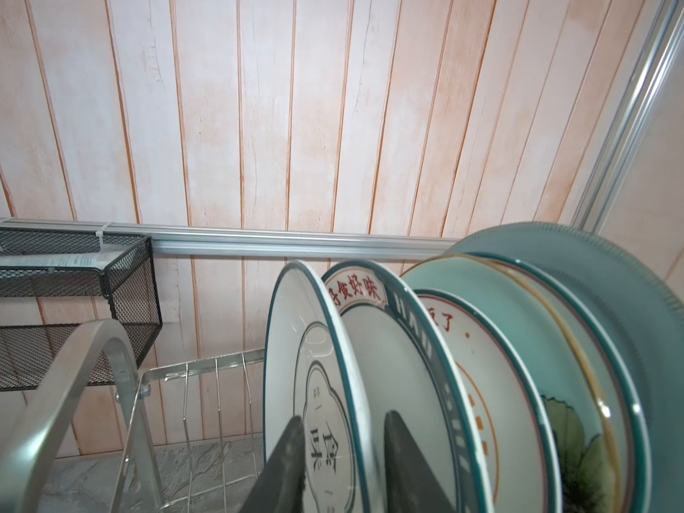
- how far away is the spot at pixel (70, 374) from the camera in this shot
[meters] Just the number.
= 0.130
- Which of the spot at pixel (437, 420) and the spot at pixel (19, 105) is at the greater distance from the camera?
= spot at pixel (19, 105)
- Straight-line distance, the spot at pixel (437, 420) to the spot at pixel (70, 374) in meters? Just the number.
= 0.160
- How far is the spot at pixel (22, 295) from me, looking through this camera in meters? Just the number.
= 0.406
